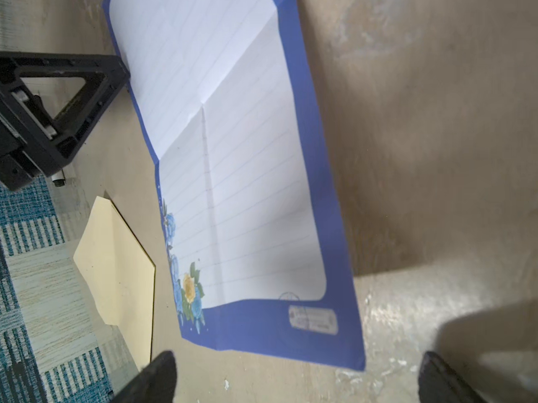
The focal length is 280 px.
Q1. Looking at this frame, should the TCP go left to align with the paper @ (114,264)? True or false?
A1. true

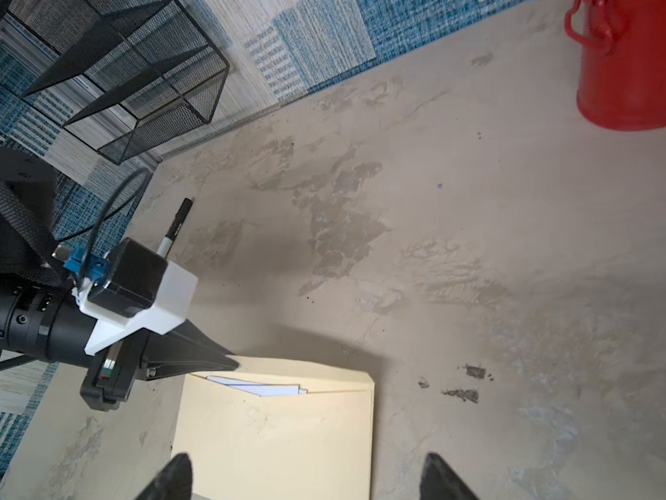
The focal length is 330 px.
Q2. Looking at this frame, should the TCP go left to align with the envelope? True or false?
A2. true

